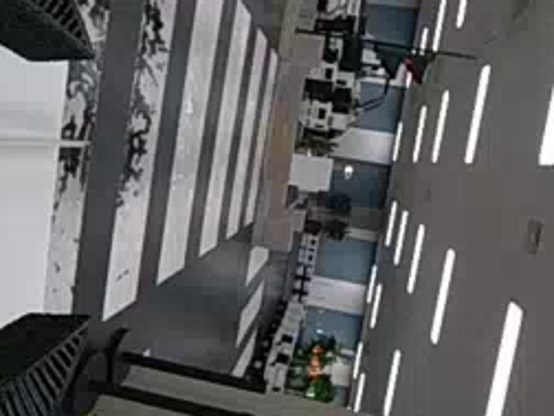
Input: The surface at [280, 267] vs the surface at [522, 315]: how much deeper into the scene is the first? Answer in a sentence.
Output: Along the optical axis, the surface at [280, 267] is offset behind the surface at [522, 315] by 750 cm.
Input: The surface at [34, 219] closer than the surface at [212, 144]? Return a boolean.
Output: True
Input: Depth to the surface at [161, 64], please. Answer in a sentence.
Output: Looking through the camera, the surface at [161, 64] is about 266 cm away.
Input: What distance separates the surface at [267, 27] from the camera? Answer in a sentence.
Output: The distance between the camera and the surface at [267, 27] comes out to 521 cm.
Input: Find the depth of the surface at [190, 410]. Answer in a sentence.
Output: From where the picture was taken, the surface at [190, 410] is about 233 cm away.
